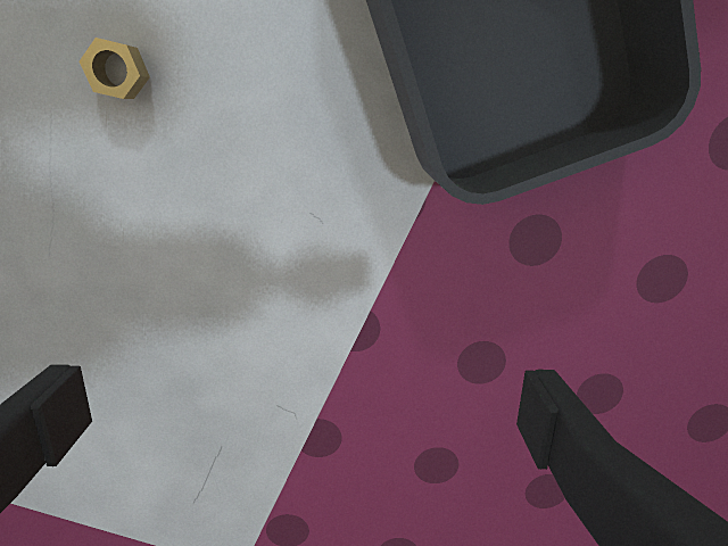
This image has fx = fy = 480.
<question>If I'm looking through this camera, how far away is the nut seen at (98, 71) (mm)?</question>
<answer>Around 153 millimeters.</answer>
<question>Along the viewing direction, how far away is the spot at (677, 394) (mm)?</question>
<answer>Close to 208 millimeters.</answer>
<question>I want to know how far the spot at (709, 14) is from the camera. (Unit: mm)</question>
<answer>158 millimeters, roughly.</answer>
<question>What distance is the spot at (65, 125) from the camera at (mm)?</question>
<answer>Looks like 163 millimeters.</answer>
<question>Estimate the distance from the camera to the spot at (320, 345). (Unit: mm)</question>
<answer>Roughly 194 millimeters from the viewpoint.</answer>
<question>Tell me if the spot at (197, 157) is nearer to the camera than 400 millimeters. Answer yes or no.</question>
<answer>Yes.</answer>
<question>What's the distance between the nut seen at (98, 71) and the spot at (709, 14) (mm)?</question>
<answer>approx 199 millimeters</answer>
<question>Work out how far the spot at (677, 394) is from the spot at (7, 319). (Unit: mm)</question>
<answer>The distance is about 276 millimeters.</answer>
